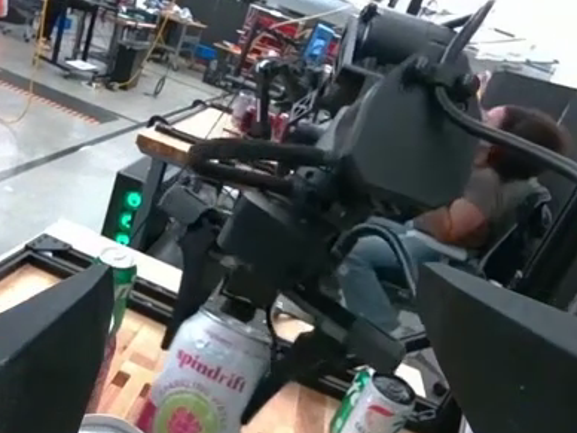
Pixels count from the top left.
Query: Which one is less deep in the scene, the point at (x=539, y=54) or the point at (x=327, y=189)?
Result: point at (x=327, y=189)
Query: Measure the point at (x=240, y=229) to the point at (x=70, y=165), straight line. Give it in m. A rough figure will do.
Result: 3.54
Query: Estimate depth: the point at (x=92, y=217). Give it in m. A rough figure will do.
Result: 2.86
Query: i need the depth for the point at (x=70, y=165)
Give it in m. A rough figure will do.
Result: 3.40
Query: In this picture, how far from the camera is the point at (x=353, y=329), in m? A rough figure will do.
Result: 0.29
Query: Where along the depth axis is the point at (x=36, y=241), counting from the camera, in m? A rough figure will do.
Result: 0.82
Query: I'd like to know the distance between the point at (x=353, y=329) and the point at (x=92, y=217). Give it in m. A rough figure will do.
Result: 2.86
